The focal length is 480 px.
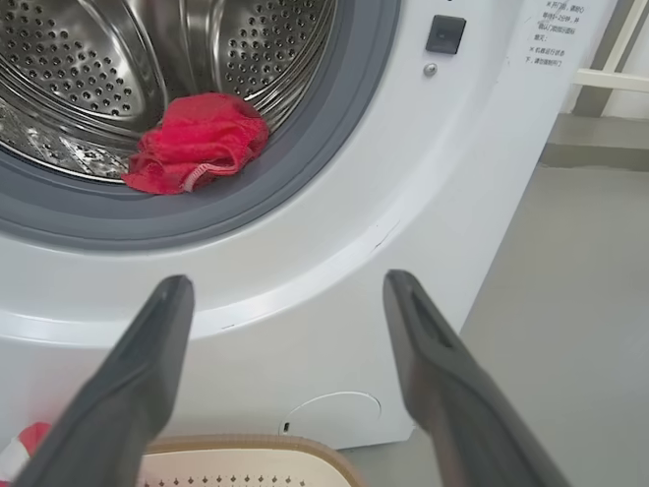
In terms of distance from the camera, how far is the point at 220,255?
1.169ft

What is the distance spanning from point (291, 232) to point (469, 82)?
0.160 metres

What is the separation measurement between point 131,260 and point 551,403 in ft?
1.958

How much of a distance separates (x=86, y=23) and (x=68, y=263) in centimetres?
37.0

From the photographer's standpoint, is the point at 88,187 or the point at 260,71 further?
the point at 260,71

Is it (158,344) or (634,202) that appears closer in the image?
(158,344)

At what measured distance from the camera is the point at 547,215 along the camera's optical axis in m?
1.128

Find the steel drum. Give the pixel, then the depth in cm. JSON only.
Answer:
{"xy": [68, 27], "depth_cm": 55.2}

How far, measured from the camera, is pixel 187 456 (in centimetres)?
39.8

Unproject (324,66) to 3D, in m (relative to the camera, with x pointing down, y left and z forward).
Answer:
(-0.116, 0.000, 0.315)

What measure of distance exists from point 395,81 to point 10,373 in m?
0.349

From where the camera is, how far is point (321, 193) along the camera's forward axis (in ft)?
1.130

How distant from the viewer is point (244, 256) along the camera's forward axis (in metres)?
0.361

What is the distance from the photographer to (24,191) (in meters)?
0.308

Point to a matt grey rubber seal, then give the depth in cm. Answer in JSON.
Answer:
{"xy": [375, 36], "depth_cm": 28.4}

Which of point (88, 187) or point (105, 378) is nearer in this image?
point (105, 378)

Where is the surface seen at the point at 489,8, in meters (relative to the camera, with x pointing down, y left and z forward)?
(-0.142, -0.099, 0.290)

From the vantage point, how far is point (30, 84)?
0.579 meters

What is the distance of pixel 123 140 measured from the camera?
64.1 cm
